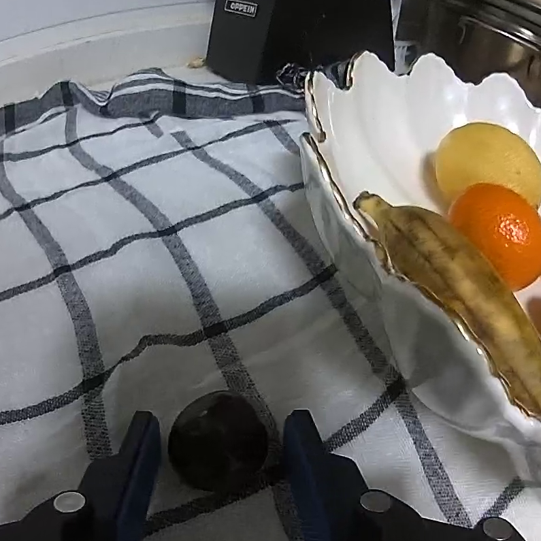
> To push the white scalloped bowl at (375,134) off the farther of the photo's left and right edges, which side of it do I poke, right or left?
right
> If a vertical line swept across the image from right to left, which would it hit last: the yellow fruit at (473,152) or the larger dark round fruit at (216,438)?
the larger dark round fruit
> Assuming they are the same real size, which would fill less of this camera's frame, the yellow fruit at (473,152) or the larger dark round fruit at (216,438)?
the yellow fruit
> With +z pointing forward from the camera, does the yellow fruit at (473,152) have the lesser z coordinate compared with the larger dark round fruit at (216,438)?
no
